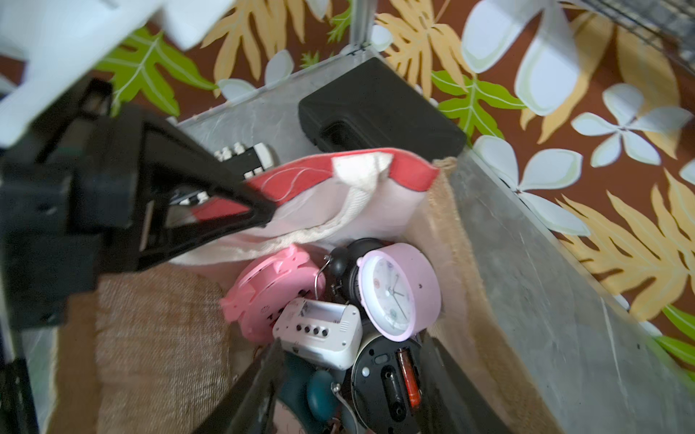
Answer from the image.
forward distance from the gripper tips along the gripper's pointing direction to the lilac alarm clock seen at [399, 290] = 0.121 m
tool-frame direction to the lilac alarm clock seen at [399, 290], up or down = Down
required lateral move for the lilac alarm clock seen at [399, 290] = Right
